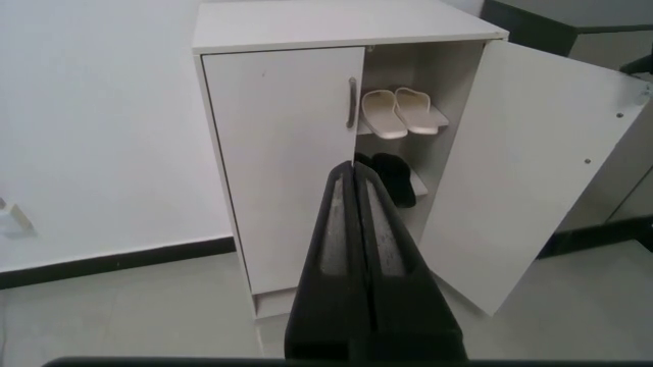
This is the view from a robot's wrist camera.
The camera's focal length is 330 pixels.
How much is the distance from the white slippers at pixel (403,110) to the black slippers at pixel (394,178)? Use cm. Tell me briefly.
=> About 19.1 cm, straight-line.
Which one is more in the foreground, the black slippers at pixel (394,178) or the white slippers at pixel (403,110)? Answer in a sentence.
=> The white slippers are closer.
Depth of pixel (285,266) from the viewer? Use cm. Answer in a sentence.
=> Its depth is about 72.9 cm.
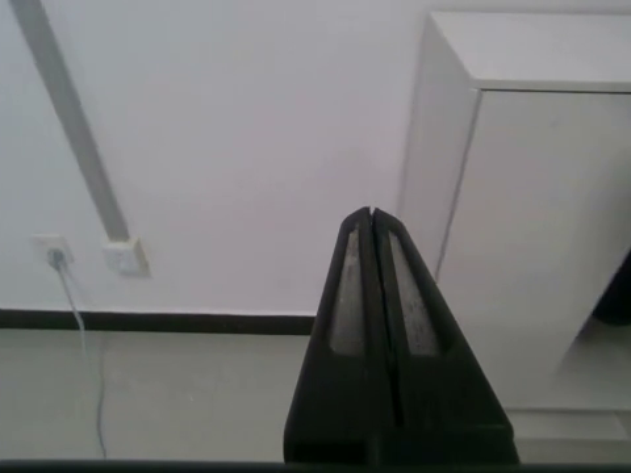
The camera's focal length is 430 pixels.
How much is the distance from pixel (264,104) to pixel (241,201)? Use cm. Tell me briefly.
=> About 18.5 cm, straight-line.
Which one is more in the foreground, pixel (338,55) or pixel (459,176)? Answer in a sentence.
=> Pixel (459,176) is closer.
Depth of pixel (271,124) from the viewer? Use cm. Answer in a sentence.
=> Its depth is about 65.5 cm.
